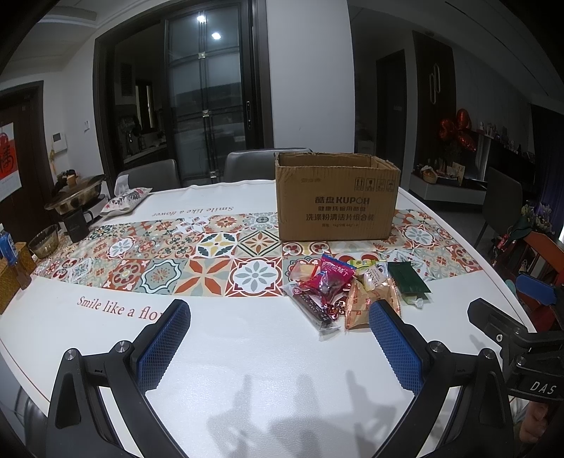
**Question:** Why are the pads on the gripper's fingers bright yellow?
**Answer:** They aren't yellow; the pads are blue.

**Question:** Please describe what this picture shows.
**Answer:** Black gripper arms with blue pads reach over a white table with a patterned tile design, where a cardboard box sits behind a small pile of packets in a home interior.

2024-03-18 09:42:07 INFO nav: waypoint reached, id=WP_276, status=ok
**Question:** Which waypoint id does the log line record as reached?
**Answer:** WP_276

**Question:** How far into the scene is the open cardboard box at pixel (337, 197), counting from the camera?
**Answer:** About 14.6 in.

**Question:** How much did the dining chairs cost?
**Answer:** The photo can't tell us what the chairs cost.

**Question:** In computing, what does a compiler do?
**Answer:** It translates source code into another form, usually machine code a computer can run.

